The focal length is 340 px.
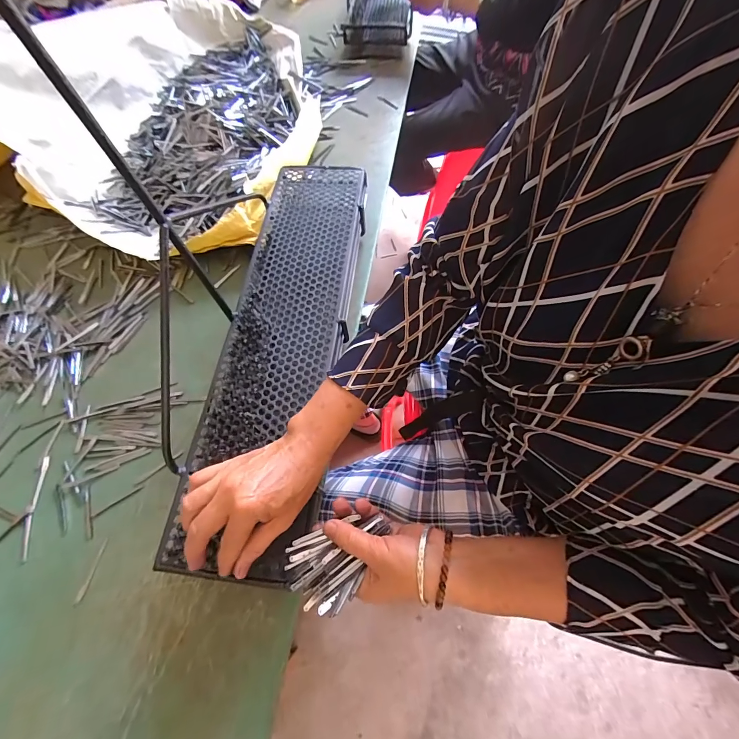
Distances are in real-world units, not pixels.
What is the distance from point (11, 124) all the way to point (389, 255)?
108.2cm

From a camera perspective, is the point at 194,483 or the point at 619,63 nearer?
the point at 619,63

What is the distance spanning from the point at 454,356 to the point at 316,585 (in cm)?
31.2

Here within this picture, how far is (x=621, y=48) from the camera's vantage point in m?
0.166

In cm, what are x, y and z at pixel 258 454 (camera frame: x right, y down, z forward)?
(-10.2, 7.8, 31.0)

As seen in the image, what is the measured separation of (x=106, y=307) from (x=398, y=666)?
1025 mm

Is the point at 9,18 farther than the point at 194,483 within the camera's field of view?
No

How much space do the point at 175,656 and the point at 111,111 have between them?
101.4cm

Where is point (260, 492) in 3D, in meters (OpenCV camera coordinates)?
(-0.089, 0.101, 0.279)

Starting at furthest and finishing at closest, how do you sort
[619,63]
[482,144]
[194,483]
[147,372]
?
[482,144] > [147,372] > [194,483] > [619,63]

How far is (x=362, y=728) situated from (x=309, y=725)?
0.407ft

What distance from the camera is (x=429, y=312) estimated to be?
0.335 meters

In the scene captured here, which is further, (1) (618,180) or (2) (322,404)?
(2) (322,404)

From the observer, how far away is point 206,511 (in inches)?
11.17

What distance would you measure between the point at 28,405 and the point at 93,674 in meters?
0.362

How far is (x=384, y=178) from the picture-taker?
26.63 inches

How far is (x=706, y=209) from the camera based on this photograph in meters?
0.161

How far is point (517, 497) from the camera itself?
0.392 m

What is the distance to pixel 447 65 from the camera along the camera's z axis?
3.372ft

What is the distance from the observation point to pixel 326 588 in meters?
0.298

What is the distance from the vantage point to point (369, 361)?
0.329 metres

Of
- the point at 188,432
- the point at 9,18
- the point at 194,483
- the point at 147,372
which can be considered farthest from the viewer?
the point at 147,372

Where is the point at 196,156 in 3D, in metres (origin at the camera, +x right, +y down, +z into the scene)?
(-0.335, -0.414, 0.661)
